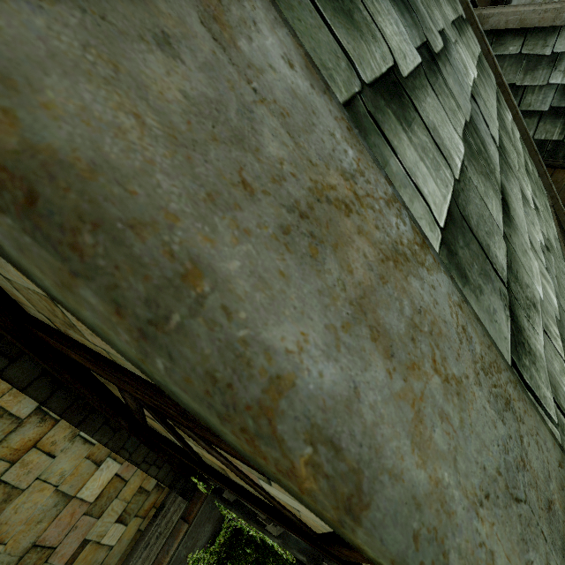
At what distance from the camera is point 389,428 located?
0.54m

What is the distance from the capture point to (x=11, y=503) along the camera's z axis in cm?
294

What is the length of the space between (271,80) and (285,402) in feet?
2.09

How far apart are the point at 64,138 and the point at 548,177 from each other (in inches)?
411

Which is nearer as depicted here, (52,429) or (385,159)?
(385,159)

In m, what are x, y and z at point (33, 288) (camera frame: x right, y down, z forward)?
(-1.39, 0.03, 1.58)

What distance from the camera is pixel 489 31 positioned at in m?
7.75

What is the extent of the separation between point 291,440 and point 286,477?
0.19 feet

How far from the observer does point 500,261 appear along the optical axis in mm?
2057

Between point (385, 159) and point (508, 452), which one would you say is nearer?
point (508, 452)

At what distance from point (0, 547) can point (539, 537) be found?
4.69 metres

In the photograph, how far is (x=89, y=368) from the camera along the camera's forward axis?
7.13ft

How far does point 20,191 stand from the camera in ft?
0.93

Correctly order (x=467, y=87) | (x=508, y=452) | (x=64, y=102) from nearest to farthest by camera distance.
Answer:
(x=64, y=102) < (x=508, y=452) < (x=467, y=87)

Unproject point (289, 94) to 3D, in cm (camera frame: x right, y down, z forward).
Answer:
(1, -42, 64)

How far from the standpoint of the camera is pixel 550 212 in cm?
647

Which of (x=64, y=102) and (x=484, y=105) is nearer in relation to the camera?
(x=64, y=102)

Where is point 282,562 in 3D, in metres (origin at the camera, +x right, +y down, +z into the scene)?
(0.01, 7.41, 7.47)

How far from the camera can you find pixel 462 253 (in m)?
1.57

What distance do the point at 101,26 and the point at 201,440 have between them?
2523 mm

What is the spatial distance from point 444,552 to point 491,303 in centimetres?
148

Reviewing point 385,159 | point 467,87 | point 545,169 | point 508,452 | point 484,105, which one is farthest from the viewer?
point 545,169

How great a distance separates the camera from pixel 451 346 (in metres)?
0.81
